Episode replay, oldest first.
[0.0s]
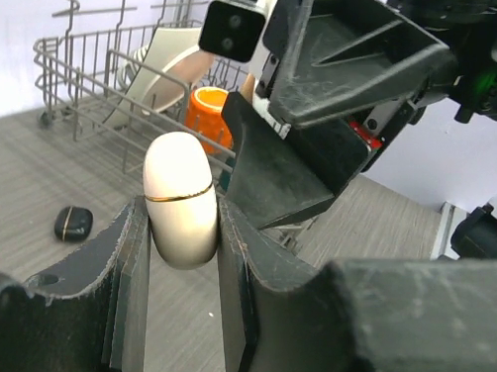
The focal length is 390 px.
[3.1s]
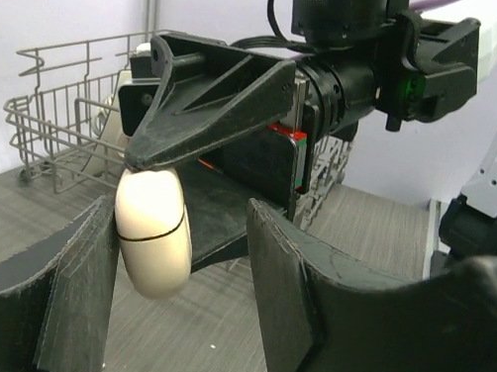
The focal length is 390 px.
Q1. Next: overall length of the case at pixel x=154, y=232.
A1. 0.043 metres

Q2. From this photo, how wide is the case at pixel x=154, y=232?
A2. 0.024 metres

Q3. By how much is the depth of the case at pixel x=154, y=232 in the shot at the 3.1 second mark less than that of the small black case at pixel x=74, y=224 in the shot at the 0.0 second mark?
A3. 0.356 metres

